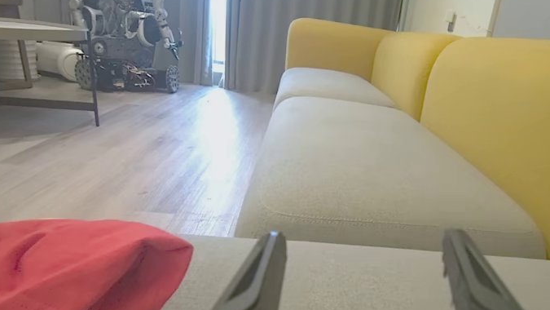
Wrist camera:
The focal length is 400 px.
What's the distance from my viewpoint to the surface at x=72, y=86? 319.0 centimetres
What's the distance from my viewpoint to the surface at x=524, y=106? 84.8 centimetres
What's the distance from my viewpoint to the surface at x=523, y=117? 83.9 centimetres
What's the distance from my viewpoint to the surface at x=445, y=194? 70.0 centimetres
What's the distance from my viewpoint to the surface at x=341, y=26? 288.1 centimetres
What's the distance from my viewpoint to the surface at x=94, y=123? 232.0 centimetres
